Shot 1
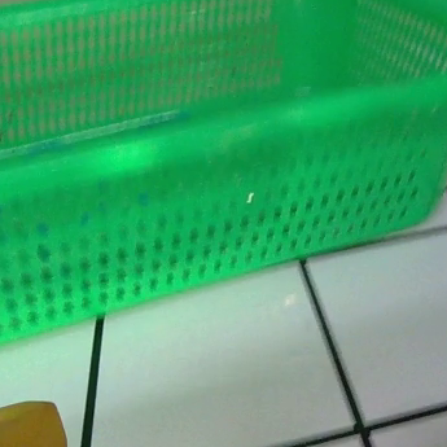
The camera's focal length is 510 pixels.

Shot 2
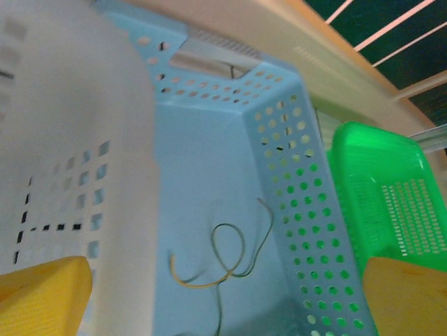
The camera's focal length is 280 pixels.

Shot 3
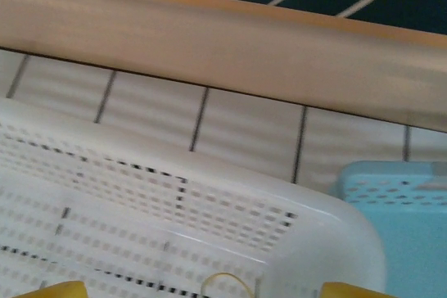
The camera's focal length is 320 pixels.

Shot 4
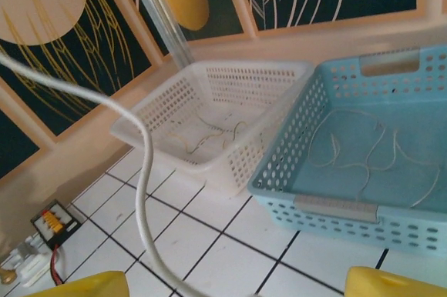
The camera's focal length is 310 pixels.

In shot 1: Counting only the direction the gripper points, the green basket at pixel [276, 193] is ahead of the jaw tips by 13 centimetres.
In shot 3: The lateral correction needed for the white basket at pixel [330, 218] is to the right.
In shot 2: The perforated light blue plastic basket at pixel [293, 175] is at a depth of 29 centimetres.
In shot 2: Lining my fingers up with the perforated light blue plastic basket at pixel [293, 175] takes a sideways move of 7 centimetres to the right.
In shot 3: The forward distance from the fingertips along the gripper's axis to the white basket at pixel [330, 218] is 9 centimetres.
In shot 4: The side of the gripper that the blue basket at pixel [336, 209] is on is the right.
